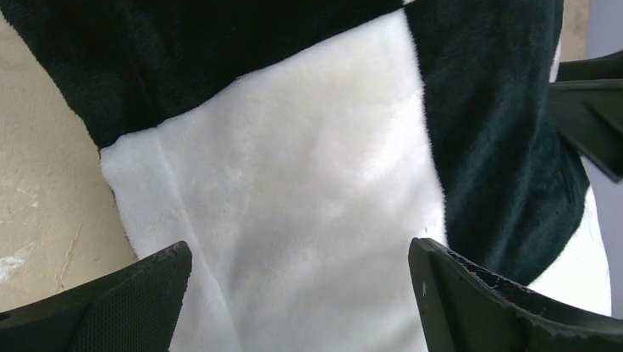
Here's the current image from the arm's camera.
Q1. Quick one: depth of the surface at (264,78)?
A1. 0.156 metres.

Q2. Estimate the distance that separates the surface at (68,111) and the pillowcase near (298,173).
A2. 0.166 metres.

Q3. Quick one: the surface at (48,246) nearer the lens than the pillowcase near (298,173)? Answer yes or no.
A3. No.

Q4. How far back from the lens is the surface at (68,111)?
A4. 0.231 metres.

